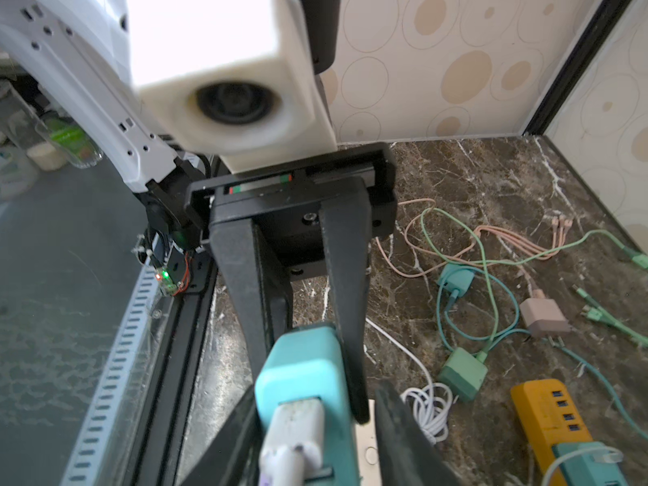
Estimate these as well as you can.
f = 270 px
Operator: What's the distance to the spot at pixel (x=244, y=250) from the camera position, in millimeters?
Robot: About 112 millimeters
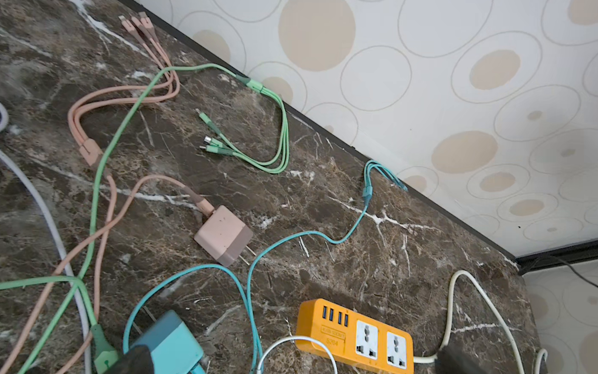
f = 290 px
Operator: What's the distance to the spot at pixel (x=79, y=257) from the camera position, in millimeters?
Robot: About 233 millimeters
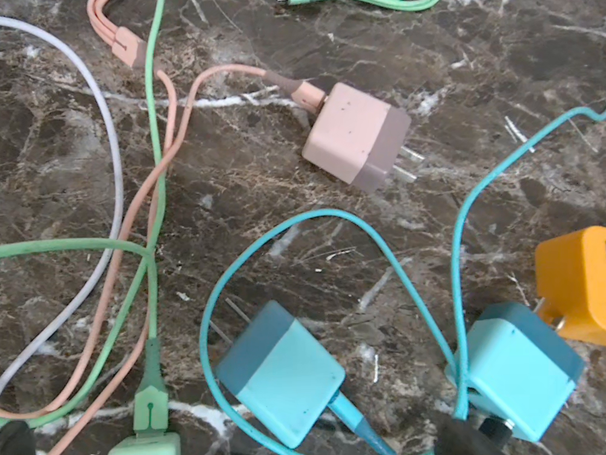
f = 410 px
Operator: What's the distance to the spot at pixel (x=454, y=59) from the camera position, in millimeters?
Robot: About 286 millimeters
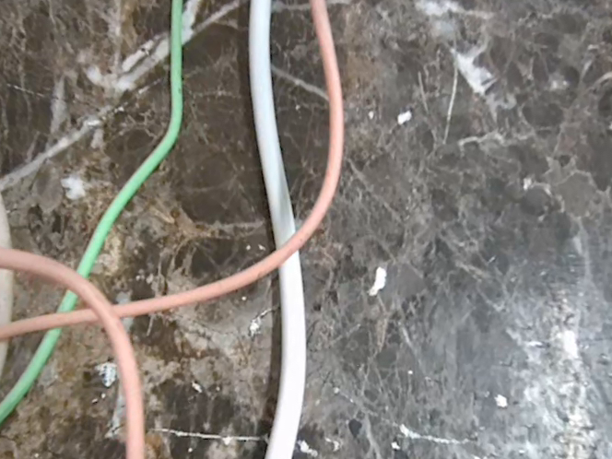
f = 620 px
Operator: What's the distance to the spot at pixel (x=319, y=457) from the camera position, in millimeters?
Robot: About 170 millimeters
